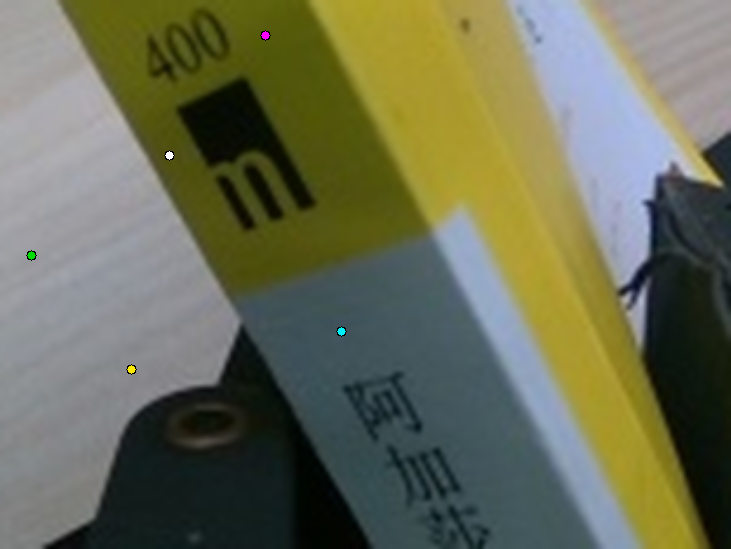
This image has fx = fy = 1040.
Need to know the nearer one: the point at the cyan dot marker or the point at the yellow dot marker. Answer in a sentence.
I'd say the point at the cyan dot marker.
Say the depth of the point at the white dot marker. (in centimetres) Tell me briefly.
6.6 centimetres, roughly.
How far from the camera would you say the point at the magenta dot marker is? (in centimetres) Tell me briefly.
6.0 centimetres.
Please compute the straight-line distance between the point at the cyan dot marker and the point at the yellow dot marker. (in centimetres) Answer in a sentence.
I'd say 16.4 centimetres.
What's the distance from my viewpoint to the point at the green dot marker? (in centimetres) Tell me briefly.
23.2 centimetres, roughly.
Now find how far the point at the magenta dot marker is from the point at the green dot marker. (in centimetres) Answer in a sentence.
I'd say 18.4 centimetres.
